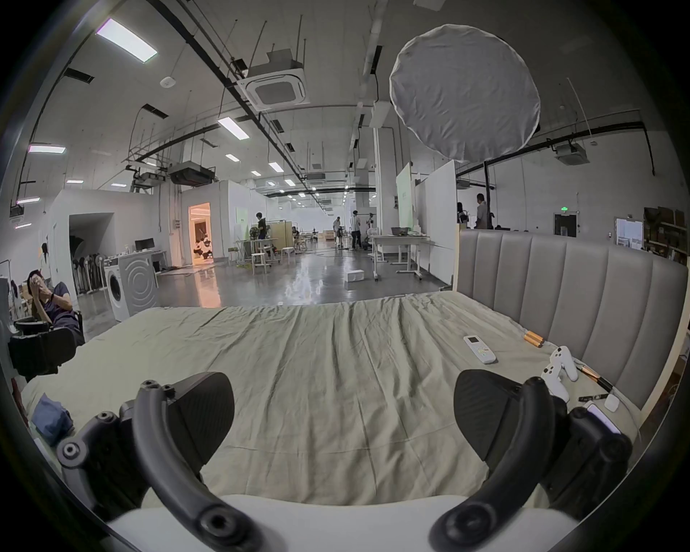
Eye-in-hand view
Can you measure the surface at (x=431, y=203) to the surface at (x=345, y=355)? Tell me briefly.
Going straight from the surface at (x=431, y=203) to the surface at (x=345, y=355) covers 3.34 metres.

Can you measure the surface at (x=240, y=174) to the surface at (x=354, y=296)? Tell me briefly.
Going straight from the surface at (x=240, y=174) to the surface at (x=354, y=296) covers 7.22 metres.

Can you measure the surface at (x=324, y=142) to the surface at (x=179, y=341)? Tell me briefly.
Going straight from the surface at (x=324, y=142) to the surface at (x=179, y=341) covers 7.90 metres.

distance from camera to the surface at (x=324, y=142)? Tell me briefly.
From where the picture was taken, the surface at (x=324, y=142) is about 6.55 metres away.

depth from camera for the surface at (x=354, y=296)
Tell me briefly.
From the lens, the surface at (x=354, y=296) is about 2.67 metres away.

